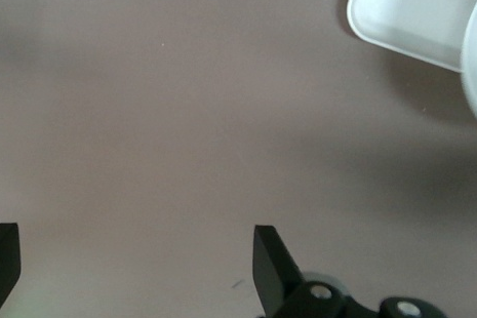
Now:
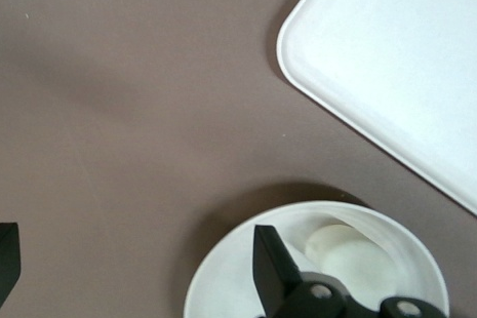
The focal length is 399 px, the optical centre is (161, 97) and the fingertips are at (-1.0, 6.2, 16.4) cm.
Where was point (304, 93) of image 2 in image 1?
[375, 43]
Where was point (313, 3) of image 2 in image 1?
out of view
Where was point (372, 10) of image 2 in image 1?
out of view
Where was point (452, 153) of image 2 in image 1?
out of view
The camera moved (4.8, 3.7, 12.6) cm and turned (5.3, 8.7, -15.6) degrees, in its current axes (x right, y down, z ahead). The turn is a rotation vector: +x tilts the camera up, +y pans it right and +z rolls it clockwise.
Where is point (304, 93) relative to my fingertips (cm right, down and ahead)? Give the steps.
Same point in image 1: (375, 43)
Lens distortion: small
Corrected for the turn = (375, 43) rotated by (-5.3, -8.7, 15.6) degrees = (304, 130)
Shift in y = 130 - 93 = 37 px
Pixels from centre = 130 - 97 = 33 px
Depth = (focal length * move down - pixels from centre * move ahead) / shift = (399 * 3.7 - 33 * 12.6) / 37 = (1476.3 - 415.8) / 37 = 1060.5 / 37 = 28.7 cm
Right of the camera = (x - centre x) * depth / focal length = (304 - 161) * 28.7 / 399 = 10.3 cm
Down from the camera = (y - centre y) * depth / focal length = (93 - 97) * 28.7 / 399 = -0.3 cm
Offset = (right, down, depth) - fingertips = (10.3, -0.3, 28.7) - (-1.0, 6.2, 16.4) = (11.3, -6.5, 12.3) cm
Between the fingers? no
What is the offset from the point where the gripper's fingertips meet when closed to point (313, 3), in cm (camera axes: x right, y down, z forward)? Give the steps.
Same point in image 1: out of view, so can't triangulate
Estimated depth ~ 27.5 cm
Right of the camera = (x - centre x) * depth / focal length = (313 - 161) * 27.5 / 399 = 10.5 cm
Down from the camera = (y - centre y) * depth / focal length = (3 - 97) * 27.5 / 399 = -6.5 cm
Offset = (right, down, depth) - fingertips = (10.5, -6.5, 27.5) - (-1.0, 6.2, 16.4) = (11.5, -12.7, 11.1) cm
Between the fingers? no
